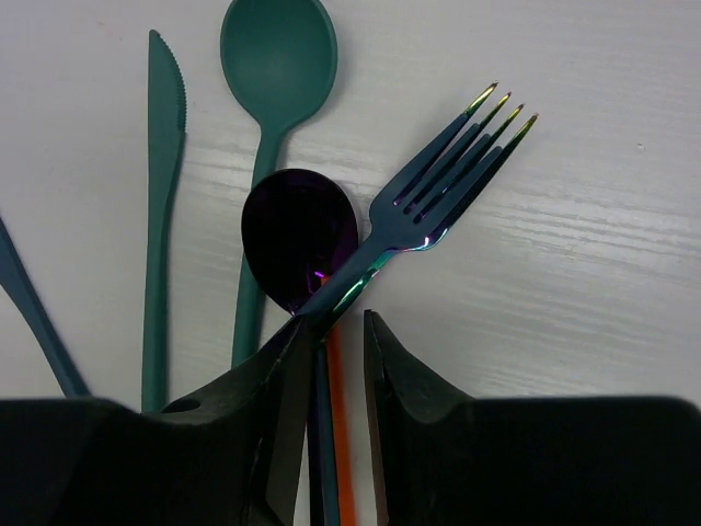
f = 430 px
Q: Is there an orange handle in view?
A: Yes
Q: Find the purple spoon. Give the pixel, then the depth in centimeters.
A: 298,252, 15.0 centimetres
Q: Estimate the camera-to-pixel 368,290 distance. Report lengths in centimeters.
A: 16.1
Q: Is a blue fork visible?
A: Yes
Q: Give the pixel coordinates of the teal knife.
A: 164,164
